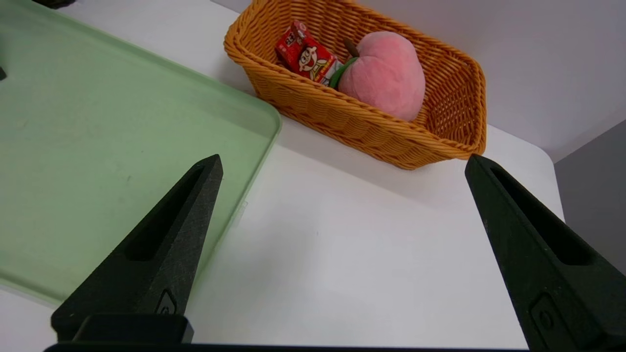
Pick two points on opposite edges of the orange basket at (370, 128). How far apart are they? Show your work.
Physical size ~ 29.0 cm
Edges: (236, 20), (485, 135)
Apparent size = sqrt((485 - 236)**2 + (135 - 20)**2) = 274 px
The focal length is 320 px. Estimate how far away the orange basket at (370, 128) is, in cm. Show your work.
Distance from the camera = focal length * physical size / apparent size = 320 * 29.0 / 274 = 33.9 cm
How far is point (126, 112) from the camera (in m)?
0.335
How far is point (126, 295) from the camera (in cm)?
6.3
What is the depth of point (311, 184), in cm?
35.1
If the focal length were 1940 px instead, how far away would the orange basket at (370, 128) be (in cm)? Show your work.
Distance from the camera = focal length * physical size / apparent size = 1940 * 29.0 / 274 = 205.3 cm
